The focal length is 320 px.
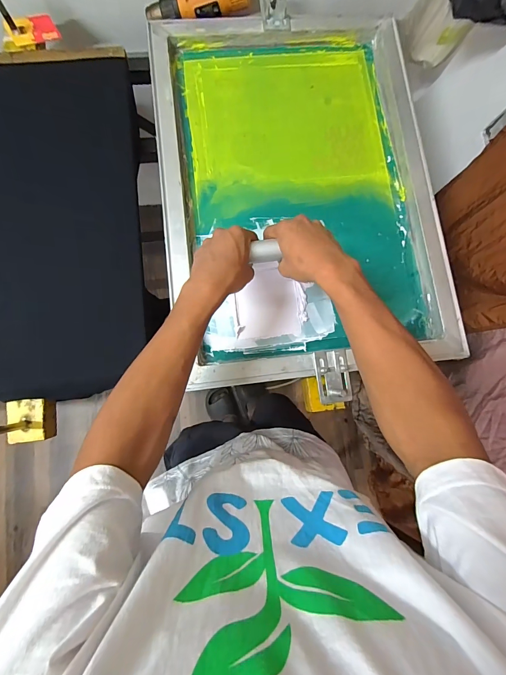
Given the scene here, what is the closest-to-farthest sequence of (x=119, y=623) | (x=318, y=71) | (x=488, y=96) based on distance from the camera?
(x=119, y=623), (x=318, y=71), (x=488, y=96)

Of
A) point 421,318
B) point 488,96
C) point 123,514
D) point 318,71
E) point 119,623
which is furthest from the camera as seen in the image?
point 488,96

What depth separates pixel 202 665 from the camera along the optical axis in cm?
17.2

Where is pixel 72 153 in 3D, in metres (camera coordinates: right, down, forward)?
(-0.307, -0.312, 0.524)

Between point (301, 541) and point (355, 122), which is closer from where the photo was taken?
point (301, 541)

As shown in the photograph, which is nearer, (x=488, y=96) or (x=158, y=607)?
(x=158, y=607)

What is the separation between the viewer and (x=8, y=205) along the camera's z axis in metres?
0.45

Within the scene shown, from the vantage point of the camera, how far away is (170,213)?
0.51 metres

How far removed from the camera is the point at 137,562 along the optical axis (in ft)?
0.82

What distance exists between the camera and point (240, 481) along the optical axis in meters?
0.36

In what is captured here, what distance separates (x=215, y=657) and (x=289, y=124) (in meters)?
0.70

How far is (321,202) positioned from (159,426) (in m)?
0.46

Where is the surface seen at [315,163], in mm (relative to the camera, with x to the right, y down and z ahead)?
(112, -315, 574)

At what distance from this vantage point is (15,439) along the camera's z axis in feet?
1.59

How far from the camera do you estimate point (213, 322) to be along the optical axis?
518mm

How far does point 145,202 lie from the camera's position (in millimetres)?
772

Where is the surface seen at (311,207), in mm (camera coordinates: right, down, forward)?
(101, -230, 559)

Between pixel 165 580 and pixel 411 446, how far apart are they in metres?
0.24

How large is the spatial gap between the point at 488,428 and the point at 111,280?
2.540 ft

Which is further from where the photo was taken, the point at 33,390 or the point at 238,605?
the point at 33,390

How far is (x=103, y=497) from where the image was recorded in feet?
0.81

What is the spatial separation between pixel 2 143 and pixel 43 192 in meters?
0.07

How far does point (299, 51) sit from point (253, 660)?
86.2 centimetres
